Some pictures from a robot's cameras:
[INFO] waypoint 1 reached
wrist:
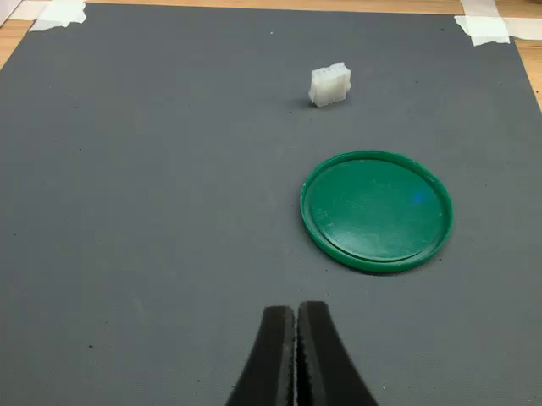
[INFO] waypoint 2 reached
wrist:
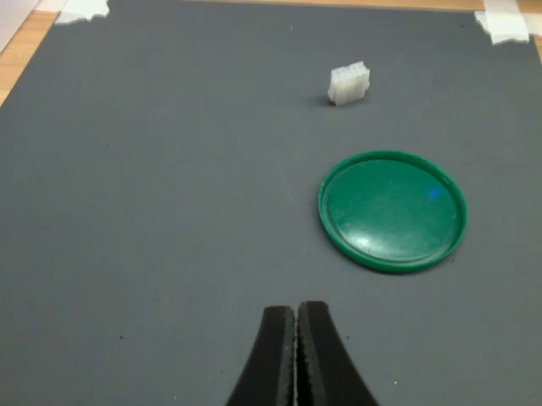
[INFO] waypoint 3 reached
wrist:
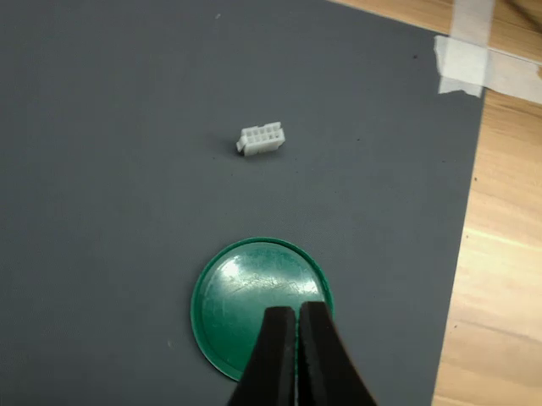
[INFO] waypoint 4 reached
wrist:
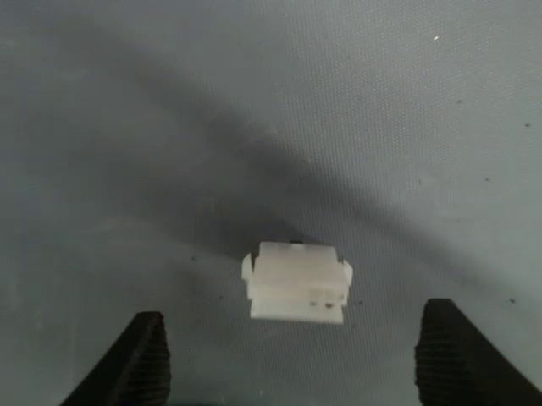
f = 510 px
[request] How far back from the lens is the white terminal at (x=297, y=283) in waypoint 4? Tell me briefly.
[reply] About 0.129 m from the camera.
